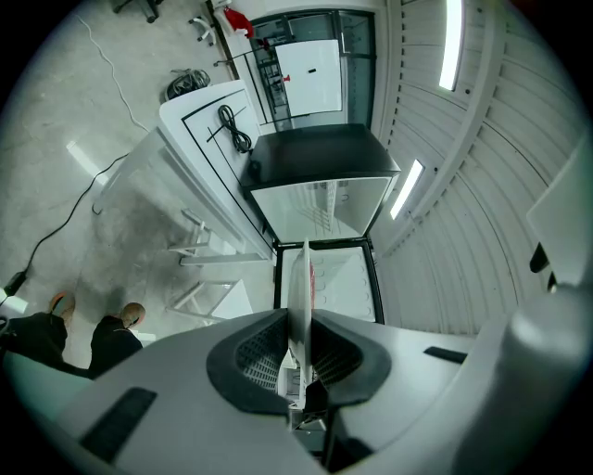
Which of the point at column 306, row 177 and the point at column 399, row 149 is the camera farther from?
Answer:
point at column 399, row 149
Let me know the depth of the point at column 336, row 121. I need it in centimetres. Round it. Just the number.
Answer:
244
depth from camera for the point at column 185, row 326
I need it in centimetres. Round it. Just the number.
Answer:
80
